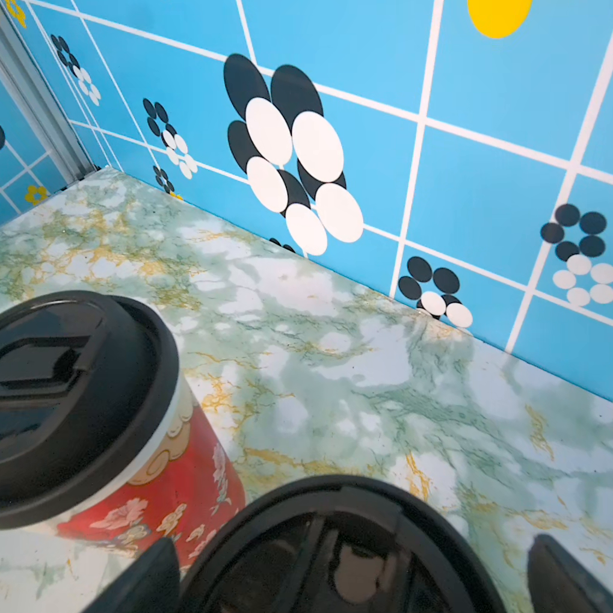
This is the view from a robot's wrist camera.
1. Operator check: the red printed cup near 68,441 left or right of TCP?
The red printed cup near 68,441? left.
2. How far forward must the end effector still travel before its fingertips draw level with the red printed cup near 68,441?
Approximately 1.3 in.
